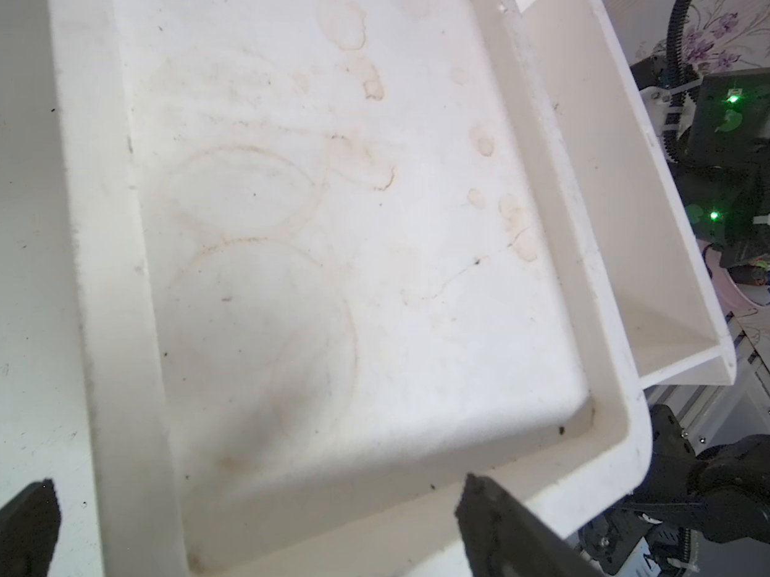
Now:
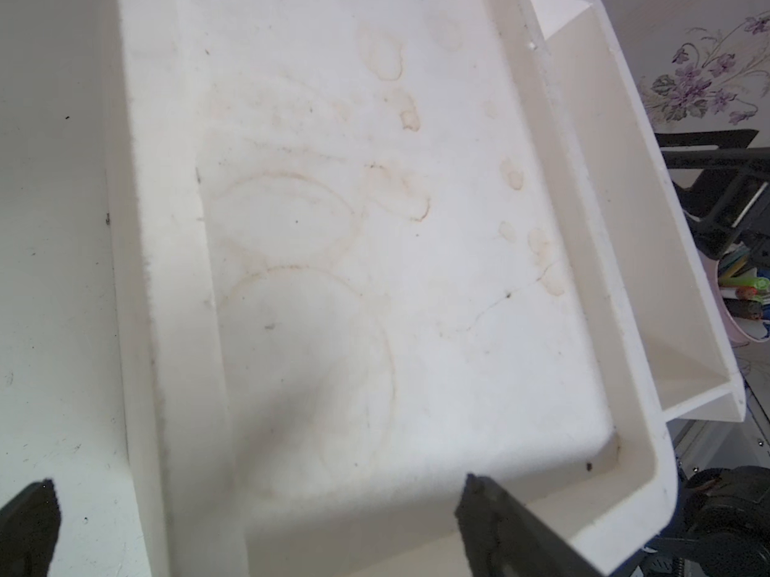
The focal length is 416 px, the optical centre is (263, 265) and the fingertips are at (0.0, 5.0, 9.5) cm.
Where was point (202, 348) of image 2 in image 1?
[133, 315]
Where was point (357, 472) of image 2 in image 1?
[318, 439]
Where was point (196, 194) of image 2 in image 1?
[128, 163]
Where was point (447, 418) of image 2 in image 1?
[412, 385]
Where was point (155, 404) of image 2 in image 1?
[85, 369]
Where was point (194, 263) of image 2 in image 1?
[126, 230]
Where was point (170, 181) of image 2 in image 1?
[100, 151]
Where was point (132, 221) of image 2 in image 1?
[64, 192]
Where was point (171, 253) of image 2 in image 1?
[101, 221]
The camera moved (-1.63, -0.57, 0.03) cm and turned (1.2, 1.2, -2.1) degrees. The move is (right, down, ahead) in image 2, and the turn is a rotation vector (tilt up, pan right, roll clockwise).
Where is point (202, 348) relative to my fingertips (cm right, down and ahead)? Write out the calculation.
Same point in image 1: (133, 315)
Lens distortion: small
Corrected for the turn = (133, 315) rotated by (-1.2, -1.2, 2.1) degrees = (121, 319)
Disparity in x = 121 - 202 = -81 px
Pixels from centre = 121 - 263 = -142 px
Depth = (focal length * move right - pixels from centre * move ahead) / disparity = (416 * (-1.63) - (-142) * 0.03) / (-81) = (-678.08 - (-4.26)) / (-81) = -673.82 / (-81) = 8.3 cm
Right of the camera = (x - centre x) * depth / focal length = (202 - 263) * 8.3 / 416 = -1.2 cm
Down from the camera = (y - centre y) * depth / focal length = (348 - 265) * 8.3 / 416 = 1.7 cm
From the fingertips = (right, down, depth) - fingertips = (-1.2, 1.7, 8.3) - (0.0, 5.0, 9.5) = (-1.2, -3.3, -1.2) cm
Between the fingers? no
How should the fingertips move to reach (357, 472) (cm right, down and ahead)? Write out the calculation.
Same point in image 1: (318, 439)
Lens distortion: small
Corrected for the turn = (318, 439) rotated by (-1.2, -1.2, 2.1) degrees = (303, 451)
Disparity in x = 303 - 357 = -54 px
Pixels from centre = 303 - 263 = 40 px
Depth = (focal length * move right - pixels from centre * move ahead) / disparity = (416 * (-1.63) - 40 * 0.03) / (-54) = (-678.08 - 1.2) / (-54) = -679.28 / (-54) = 12.6 cm
Right of the camera: about 2.8 cm
Down from the camera: about 5.9 cm
From the fingertips = (right, down, depth) - fingertips = (2.8, 5.9, 12.6) - (0.0, 5.0, 9.5) = (2.8, 0.9, 3.1) cm
Between the fingers? no
